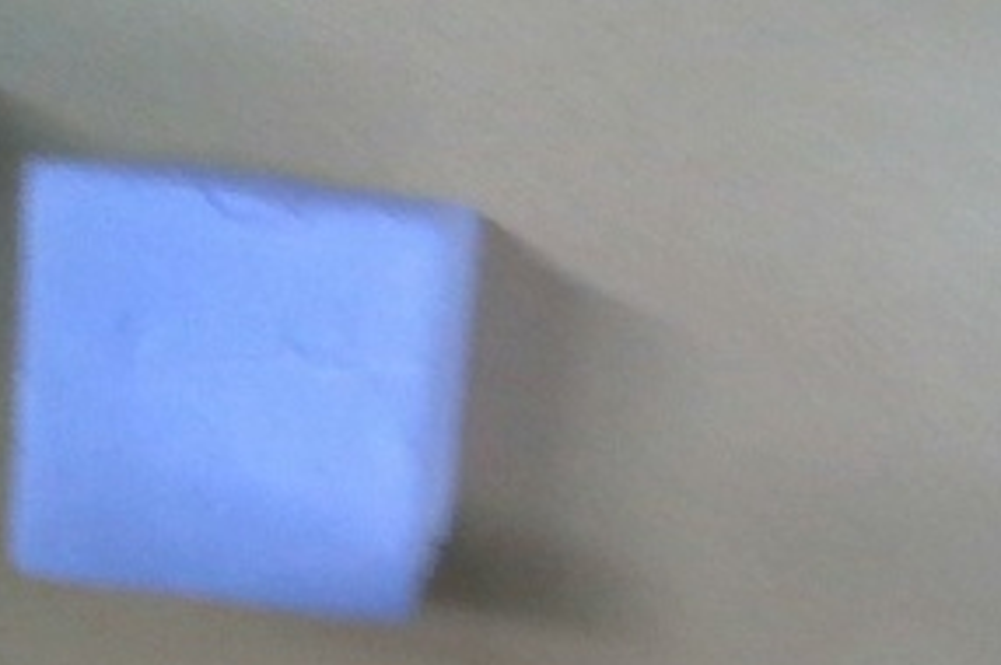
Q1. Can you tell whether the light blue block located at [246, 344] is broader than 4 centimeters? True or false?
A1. true

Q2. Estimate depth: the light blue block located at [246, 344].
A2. 187 millimeters

